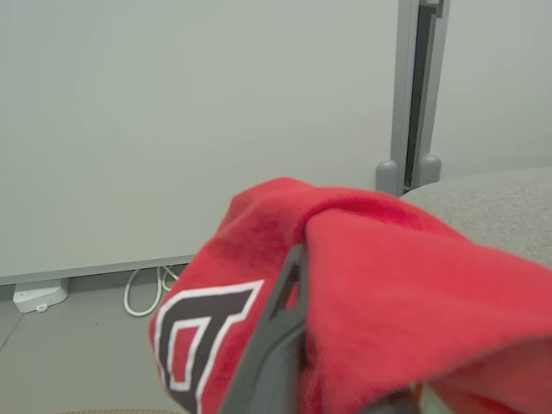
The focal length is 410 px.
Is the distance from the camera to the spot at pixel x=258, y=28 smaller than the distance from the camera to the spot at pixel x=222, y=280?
No
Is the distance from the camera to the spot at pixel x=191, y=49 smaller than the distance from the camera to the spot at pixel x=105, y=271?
Yes
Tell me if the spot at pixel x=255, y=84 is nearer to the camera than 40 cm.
No
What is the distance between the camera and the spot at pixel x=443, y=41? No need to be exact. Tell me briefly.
Around 61 cm.
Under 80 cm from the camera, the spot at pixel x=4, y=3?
Yes
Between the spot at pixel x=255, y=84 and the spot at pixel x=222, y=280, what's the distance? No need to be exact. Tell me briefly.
Estimated: 57 cm.
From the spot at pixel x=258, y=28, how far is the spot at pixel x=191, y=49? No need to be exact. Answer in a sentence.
I get 10 cm.
